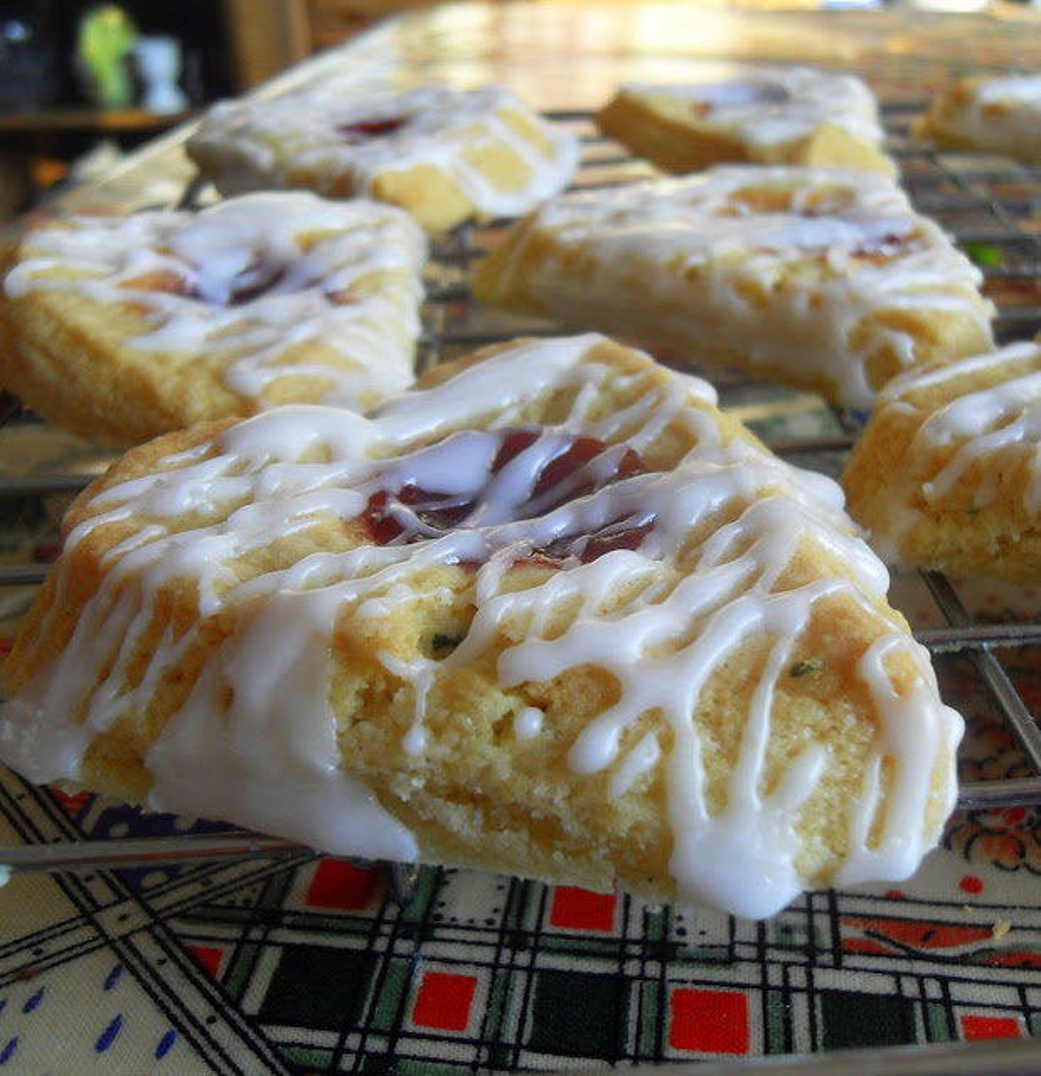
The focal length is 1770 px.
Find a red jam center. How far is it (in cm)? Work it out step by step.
Position in the image: (544, 497)
Opposite edges: (363, 514), (645, 470)
Size in the image = √((645 - 363)² + (514 - 470)²) = 285 px
Actual size ≈ 3.0 cm
Distance from the camera = focal length · actual size / size in the image = 1770 · 3.0 / 285 = 18.6 cm
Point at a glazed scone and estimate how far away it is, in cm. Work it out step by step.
Position in the image: (752, 276)
Opposite edges: (479, 261), (989, 302)
Size in the image = √((989 - 479)² + (302 - 261)²) = 512 px
Actual size ≈ 7.1 cm
Distance from the camera = focal length · actual size / size in the image = 1770 · 7.1 / 512 = 24.5 cm
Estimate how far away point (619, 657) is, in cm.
16.1
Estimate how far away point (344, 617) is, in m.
0.164
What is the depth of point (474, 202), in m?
0.285
